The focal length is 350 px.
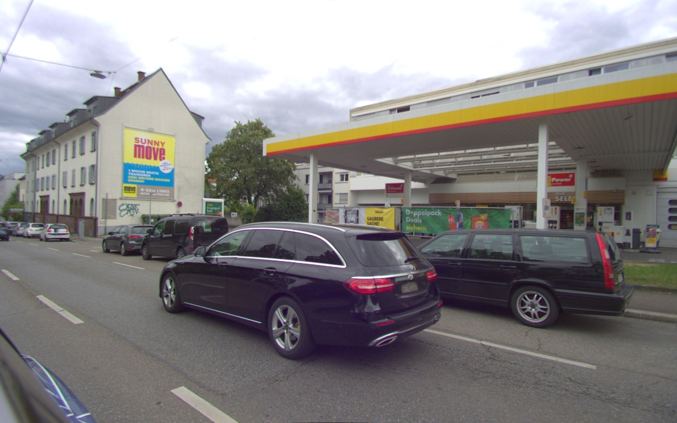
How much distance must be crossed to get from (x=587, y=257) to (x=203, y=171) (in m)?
39.3

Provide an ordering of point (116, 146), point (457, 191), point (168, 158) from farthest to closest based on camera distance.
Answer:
point (168, 158) → point (116, 146) → point (457, 191)

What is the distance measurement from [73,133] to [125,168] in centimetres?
991

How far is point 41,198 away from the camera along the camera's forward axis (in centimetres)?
5051

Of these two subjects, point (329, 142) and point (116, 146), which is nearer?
point (329, 142)

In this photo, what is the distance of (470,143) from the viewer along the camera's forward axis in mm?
15935

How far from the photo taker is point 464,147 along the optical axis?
1655 centimetres

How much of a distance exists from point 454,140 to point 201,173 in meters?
31.5

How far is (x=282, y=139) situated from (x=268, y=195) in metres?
28.2

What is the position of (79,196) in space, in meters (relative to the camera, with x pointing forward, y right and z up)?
(36.38, -26.25, 1.41)

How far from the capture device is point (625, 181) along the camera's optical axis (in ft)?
72.6

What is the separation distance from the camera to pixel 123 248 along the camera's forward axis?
16082 mm

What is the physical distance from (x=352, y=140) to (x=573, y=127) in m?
8.26

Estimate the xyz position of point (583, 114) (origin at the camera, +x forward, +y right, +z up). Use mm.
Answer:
(11302, 8024, 2981)

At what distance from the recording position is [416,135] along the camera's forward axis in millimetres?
14716

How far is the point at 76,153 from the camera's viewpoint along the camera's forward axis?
37.8m

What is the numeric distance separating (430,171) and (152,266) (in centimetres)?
2005

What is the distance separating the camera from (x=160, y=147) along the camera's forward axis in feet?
119

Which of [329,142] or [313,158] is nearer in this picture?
[329,142]

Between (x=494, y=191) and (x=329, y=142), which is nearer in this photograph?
(x=329, y=142)

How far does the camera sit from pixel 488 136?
570 inches

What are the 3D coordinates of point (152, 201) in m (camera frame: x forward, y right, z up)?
(35.84, -18.40, 0.92)

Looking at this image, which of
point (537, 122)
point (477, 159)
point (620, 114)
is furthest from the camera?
point (477, 159)
